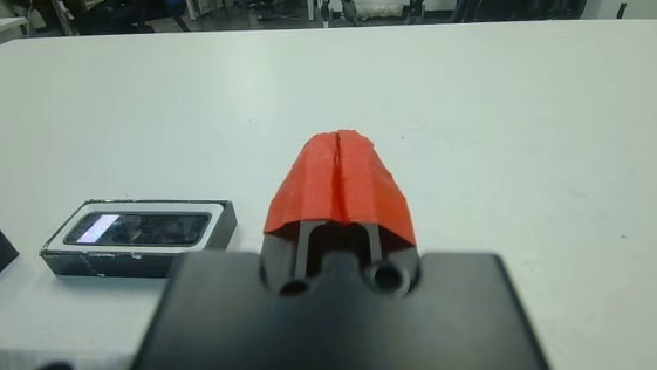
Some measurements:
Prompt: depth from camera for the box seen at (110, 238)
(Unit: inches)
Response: 8.4 inches

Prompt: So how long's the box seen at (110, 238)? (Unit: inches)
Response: 4.3 inches

